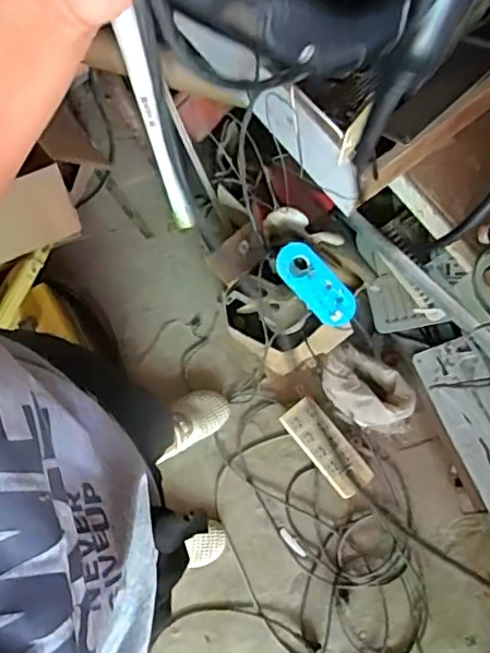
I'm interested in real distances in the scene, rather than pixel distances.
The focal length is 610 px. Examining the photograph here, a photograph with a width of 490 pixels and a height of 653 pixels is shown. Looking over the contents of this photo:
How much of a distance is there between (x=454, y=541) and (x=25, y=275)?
1061mm

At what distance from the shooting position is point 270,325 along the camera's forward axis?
1.24 m

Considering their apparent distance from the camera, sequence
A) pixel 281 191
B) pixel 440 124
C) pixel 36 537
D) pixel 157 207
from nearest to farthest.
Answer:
pixel 36 537
pixel 440 124
pixel 281 191
pixel 157 207

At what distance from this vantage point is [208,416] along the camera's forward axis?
1342mm

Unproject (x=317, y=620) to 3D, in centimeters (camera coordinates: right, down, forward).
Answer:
(15.3, 63.1, 128.3)

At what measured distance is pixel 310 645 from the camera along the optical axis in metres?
1.27

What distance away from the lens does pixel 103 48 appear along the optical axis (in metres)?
1.25

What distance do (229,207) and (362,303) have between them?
37.0 centimetres

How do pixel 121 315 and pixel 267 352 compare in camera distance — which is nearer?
pixel 267 352

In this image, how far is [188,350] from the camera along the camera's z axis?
4.630 feet

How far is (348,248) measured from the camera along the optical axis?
1.18 metres

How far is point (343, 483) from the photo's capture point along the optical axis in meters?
1.32

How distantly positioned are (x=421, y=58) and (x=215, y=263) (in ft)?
3.30

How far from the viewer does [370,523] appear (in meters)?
1.32

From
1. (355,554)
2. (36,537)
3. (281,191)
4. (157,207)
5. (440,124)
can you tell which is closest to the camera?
(36,537)

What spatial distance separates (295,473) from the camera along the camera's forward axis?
1.35 meters

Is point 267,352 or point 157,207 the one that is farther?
point 157,207

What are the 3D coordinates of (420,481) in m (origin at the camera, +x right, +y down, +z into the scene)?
(0.383, 0.341, 1.340)

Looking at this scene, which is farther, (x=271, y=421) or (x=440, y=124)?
(x=271, y=421)

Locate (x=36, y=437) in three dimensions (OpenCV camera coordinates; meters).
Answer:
(-0.094, 0.050, 0.269)

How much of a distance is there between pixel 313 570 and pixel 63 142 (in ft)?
3.33

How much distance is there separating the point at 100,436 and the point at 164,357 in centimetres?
101.2

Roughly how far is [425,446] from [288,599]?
447 millimetres
